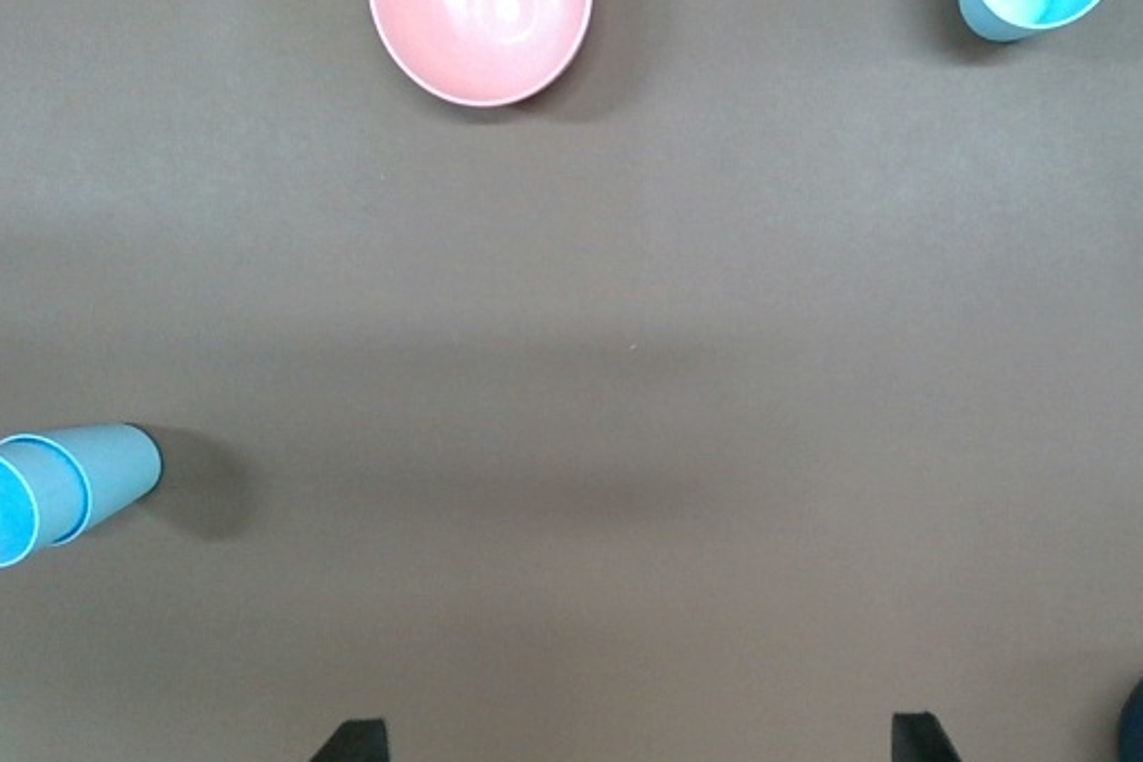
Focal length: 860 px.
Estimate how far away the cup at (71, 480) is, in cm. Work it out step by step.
Real size ~ 7.1 cm
Edge pixels: (65, 428), (79, 533)
Apparent size = sqrt((79 - 65)**2 + (533 - 428)**2) = 106 px
Distance = focal length * real size / apparent size = 860 * 7.1 / 106 = 57.6 cm
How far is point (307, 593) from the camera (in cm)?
64.3
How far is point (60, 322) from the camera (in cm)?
61.1
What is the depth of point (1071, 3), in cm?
47.5
